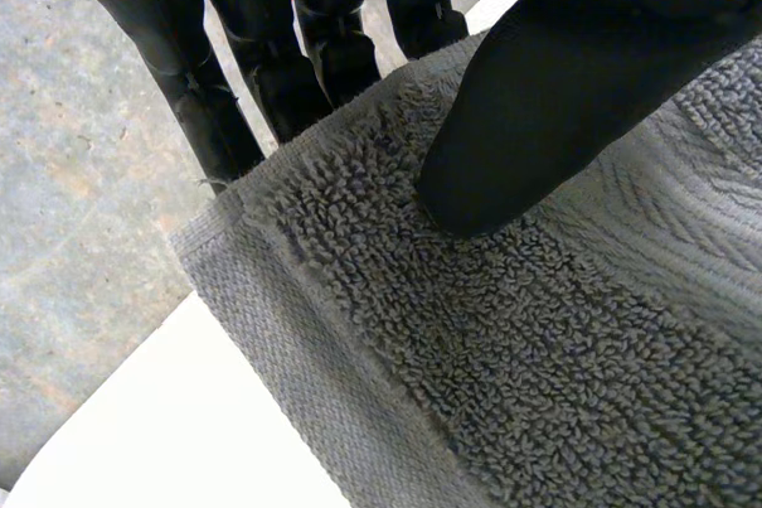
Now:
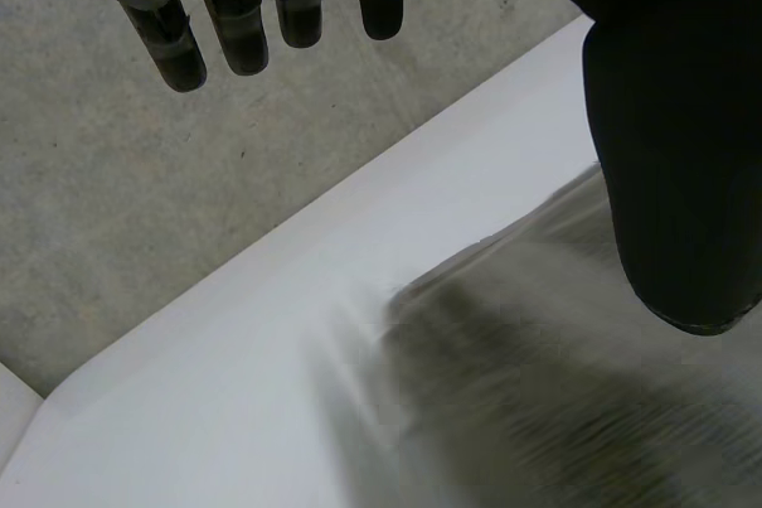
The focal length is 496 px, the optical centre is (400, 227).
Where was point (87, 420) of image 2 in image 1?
out of view
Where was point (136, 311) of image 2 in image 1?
[106, 360]
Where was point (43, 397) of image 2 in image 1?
[8, 490]
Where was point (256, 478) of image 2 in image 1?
out of view
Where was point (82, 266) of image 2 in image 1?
[21, 319]
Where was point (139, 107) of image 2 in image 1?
[49, 103]
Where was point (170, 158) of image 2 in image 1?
[106, 162]
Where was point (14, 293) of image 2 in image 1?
out of view
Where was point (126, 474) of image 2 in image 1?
out of view
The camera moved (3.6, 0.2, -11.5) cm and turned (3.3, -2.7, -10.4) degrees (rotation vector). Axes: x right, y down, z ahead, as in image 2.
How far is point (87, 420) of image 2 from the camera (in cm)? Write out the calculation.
Same point in image 1: out of view, so can't triangulate
Depth by eye ≈ 44.4 cm
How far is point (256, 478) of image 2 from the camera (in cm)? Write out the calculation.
Same point in image 1: out of view, so can't triangulate
Depth by eye ≈ 24.7 cm
